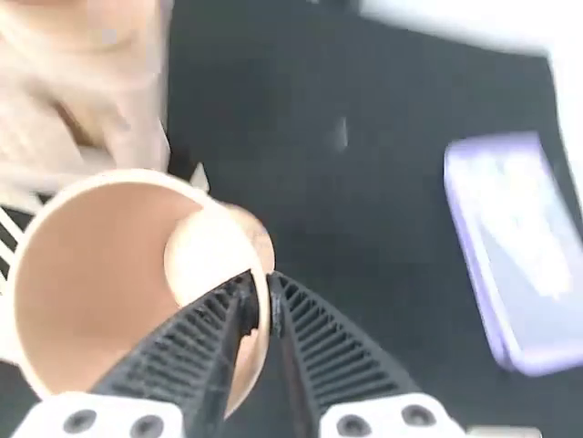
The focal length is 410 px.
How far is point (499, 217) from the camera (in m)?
0.415
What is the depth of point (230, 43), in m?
0.400
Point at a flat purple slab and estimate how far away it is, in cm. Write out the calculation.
Location: (515, 252)
Endpoints: (490, 135), (558, 371)
Apparent size = sqrt((558 - 490)**2 + (371 - 135)**2) = 246 px
True size ~ 24.3 cm
Distance from the camera = focal length * true size / apparent size = 410 * 24.3 / 246 = 40.5 cm
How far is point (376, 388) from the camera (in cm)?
8.6
